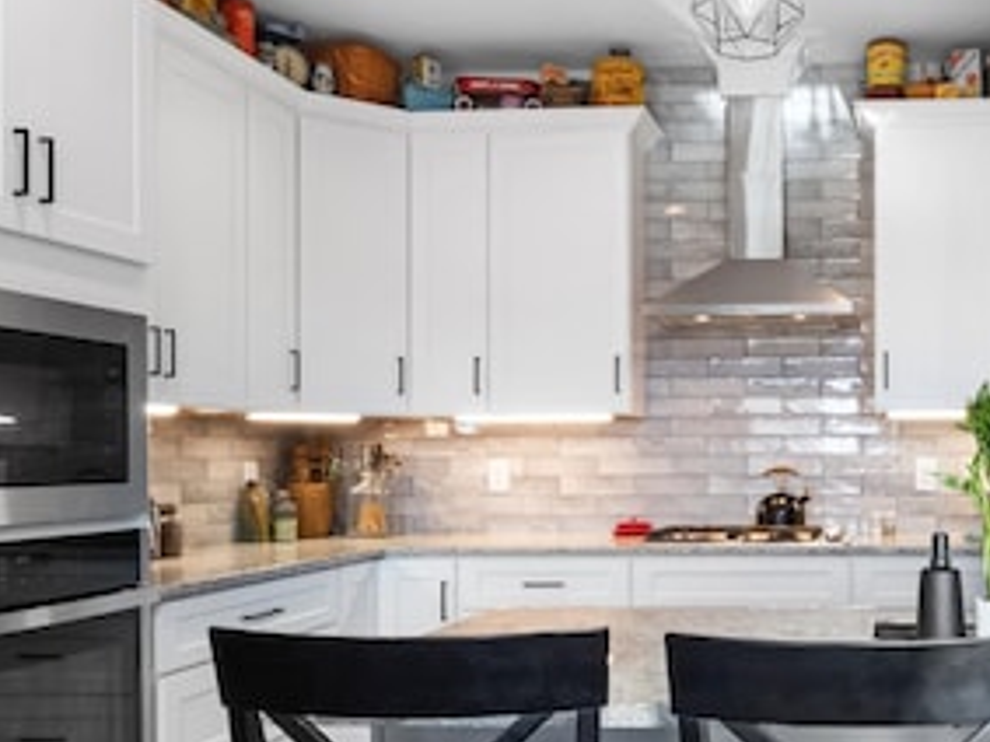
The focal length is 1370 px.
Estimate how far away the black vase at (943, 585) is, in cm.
201.2
